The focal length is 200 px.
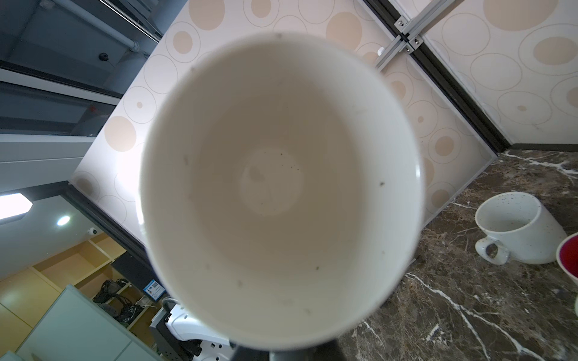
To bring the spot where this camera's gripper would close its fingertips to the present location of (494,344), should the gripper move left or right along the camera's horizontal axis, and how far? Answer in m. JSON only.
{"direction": "right", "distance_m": 0.341}

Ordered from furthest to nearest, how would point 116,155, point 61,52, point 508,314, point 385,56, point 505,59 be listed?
point 61,52
point 116,155
point 385,56
point 505,59
point 508,314

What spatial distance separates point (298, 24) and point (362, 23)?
0.607 feet

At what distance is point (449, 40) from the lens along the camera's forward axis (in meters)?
0.51

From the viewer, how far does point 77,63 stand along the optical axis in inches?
90.45

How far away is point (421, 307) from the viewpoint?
1.509 feet

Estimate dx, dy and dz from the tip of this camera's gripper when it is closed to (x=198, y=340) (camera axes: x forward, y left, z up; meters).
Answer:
(0.251, 0.154, -0.209)

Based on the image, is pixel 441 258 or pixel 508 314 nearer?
pixel 508 314

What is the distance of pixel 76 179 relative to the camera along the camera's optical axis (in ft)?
2.18

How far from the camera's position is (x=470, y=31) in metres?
0.45

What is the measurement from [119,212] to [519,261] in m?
1.04

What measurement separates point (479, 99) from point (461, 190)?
25.8 cm

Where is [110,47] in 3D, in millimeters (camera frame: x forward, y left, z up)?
(2508, 2224, 1524)

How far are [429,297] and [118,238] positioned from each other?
0.91 m

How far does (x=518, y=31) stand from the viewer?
39.0 cm

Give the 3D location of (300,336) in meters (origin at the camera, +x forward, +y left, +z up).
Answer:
(0.061, -0.004, -0.044)

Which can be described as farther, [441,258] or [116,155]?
[116,155]

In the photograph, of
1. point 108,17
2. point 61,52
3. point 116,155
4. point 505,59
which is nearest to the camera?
point 505,59

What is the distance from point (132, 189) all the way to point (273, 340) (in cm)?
79.7

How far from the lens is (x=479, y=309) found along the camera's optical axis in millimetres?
379

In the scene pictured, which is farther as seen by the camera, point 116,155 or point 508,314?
point 116,155

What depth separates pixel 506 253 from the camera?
36.2cm

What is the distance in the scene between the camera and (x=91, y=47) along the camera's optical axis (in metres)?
2.34

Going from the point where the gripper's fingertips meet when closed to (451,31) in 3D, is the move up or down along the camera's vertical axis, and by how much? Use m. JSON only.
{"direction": "up", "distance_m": 0.382}

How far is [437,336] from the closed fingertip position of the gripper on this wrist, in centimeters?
49.3

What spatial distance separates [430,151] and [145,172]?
0.76 metres

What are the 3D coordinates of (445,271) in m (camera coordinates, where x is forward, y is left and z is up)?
(0.475, -0.369, -0.205)
